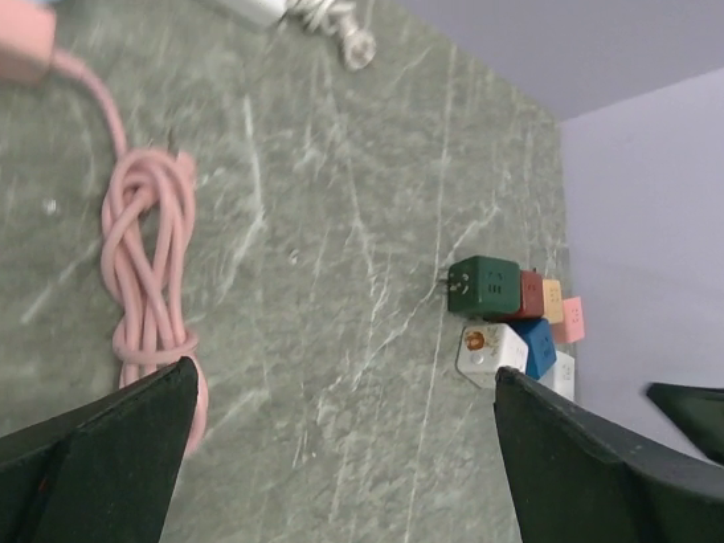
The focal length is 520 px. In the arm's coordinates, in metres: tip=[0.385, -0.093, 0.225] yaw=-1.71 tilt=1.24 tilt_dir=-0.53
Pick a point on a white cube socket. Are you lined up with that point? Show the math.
White cube socket: at (491, 347)
Spot straight below the gripper: (75, 388)
Gap right in the picture ≈ 0.399 m
Gap up in the picture ≈ 0.060 m
Picture right, in the arm's axes = (cos(yaw), sin(yaw)) = (cos(-1.71), sin(-1.71)) = (-0.139, -0.990)
Picture up, in the arm's axes = (-sin(yaw), cos(yaw)) = (0.990, -0.139)
Move = gap right * picture right + gap up * picture up = 0.399 * (-0.139, -0.990) + 0.060 * (0.990, -0.139) = (0.004, -0.403) m
New position = tip + move = (0.385, -0.093) + (0.004, -0.403) = (0.389, -0.496) m
Distance to move = sqrt(0.004^2 + (-0.403)^2) = 0.403 m
Lined up (within 0.02 m)? 0.403 >= 0.02, so no
